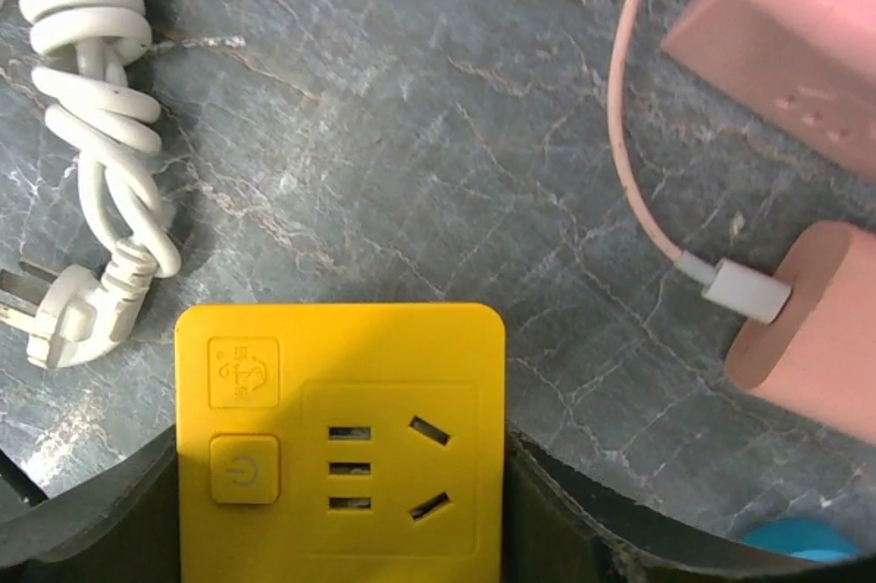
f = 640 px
The side offset from the fingertips to the pink adapter at (x=851, y=68) works out to 8.3 centimetres to the right.
The gap from the gripper tips to the yellow plug at (x=340, y=395) is around 3.9 centimetres.
The forward offset of the pink adapter at (x=851, y=68) from the gripper's fingertips along the approach axis is 2.0 centimetres.
